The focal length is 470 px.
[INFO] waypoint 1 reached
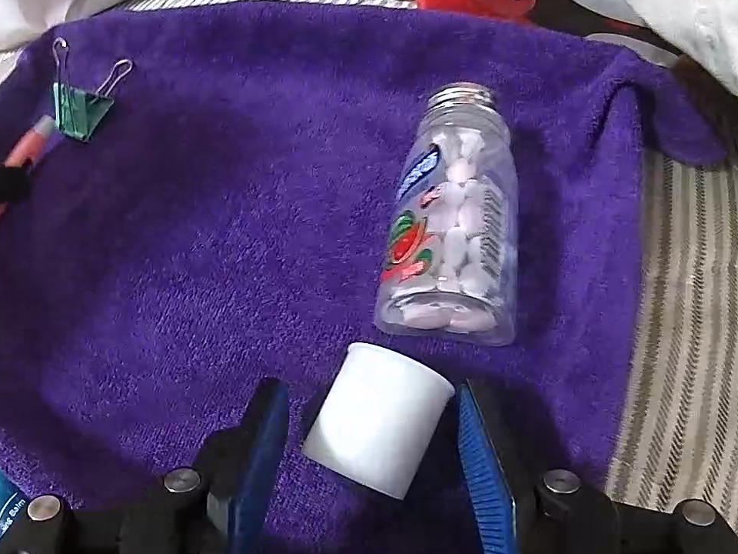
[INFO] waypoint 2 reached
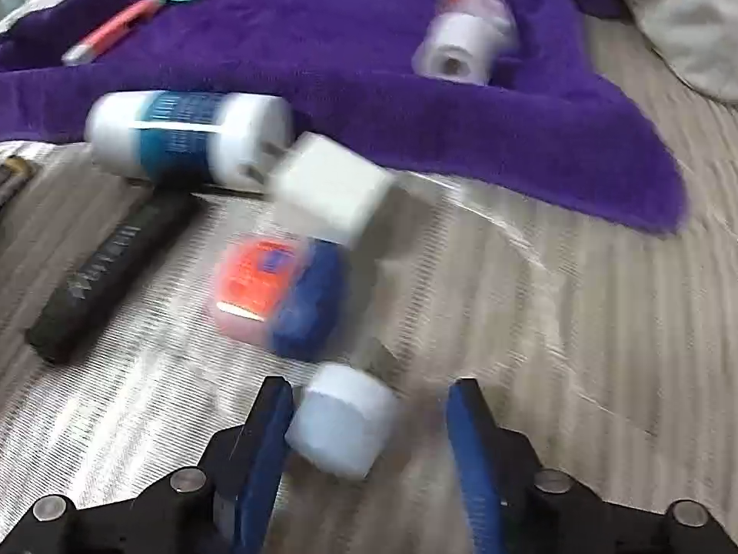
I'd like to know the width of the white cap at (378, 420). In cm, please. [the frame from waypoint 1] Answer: 2.7 centimeters.
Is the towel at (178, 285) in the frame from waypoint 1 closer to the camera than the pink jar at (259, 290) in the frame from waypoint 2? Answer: No.
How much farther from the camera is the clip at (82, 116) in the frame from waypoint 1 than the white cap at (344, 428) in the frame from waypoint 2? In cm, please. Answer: 9.6 centimeters.
